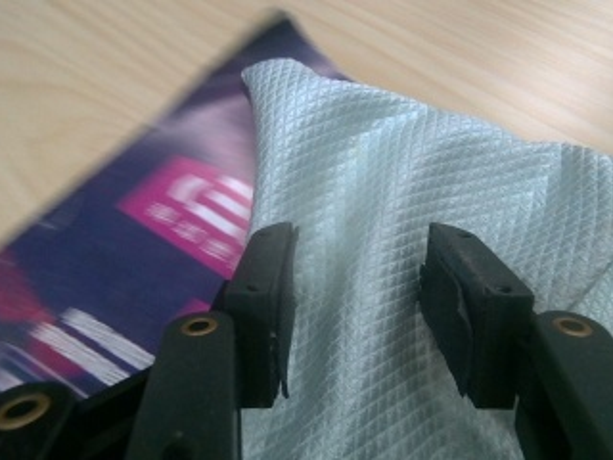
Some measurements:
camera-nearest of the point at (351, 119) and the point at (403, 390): the point at (403, 390)
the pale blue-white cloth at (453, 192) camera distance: 0.105m
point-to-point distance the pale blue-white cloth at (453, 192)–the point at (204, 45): 0.127m
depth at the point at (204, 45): 0.175m
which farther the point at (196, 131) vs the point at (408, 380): the point at (196, 131)
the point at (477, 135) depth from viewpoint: 0.111m
